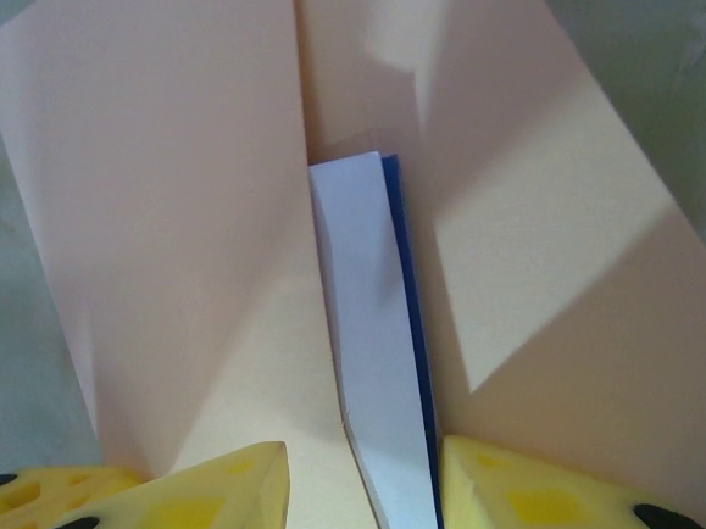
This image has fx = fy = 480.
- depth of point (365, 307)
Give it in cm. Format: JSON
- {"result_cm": 9.2}
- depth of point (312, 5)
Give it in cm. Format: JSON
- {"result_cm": 8.8}
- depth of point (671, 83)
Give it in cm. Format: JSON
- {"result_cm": 6.7}
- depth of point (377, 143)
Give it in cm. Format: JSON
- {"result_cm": 8.8}
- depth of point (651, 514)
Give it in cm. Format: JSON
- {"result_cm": 6.1}
